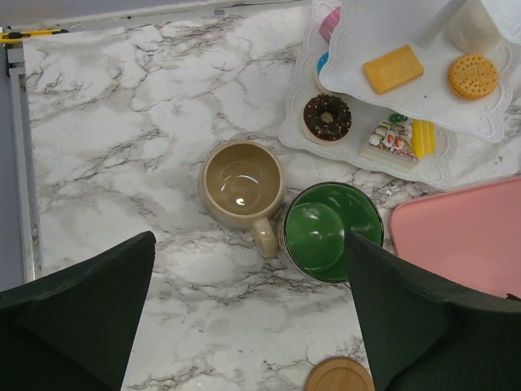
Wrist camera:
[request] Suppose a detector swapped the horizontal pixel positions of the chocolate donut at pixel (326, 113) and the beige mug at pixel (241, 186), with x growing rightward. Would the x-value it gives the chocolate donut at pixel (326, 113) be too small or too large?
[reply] too small
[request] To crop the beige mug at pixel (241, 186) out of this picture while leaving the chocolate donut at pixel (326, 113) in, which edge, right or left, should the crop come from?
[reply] left
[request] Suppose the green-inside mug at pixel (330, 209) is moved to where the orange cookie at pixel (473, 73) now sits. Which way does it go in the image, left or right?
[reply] right
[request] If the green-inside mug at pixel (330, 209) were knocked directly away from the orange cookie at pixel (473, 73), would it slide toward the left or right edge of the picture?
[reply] left
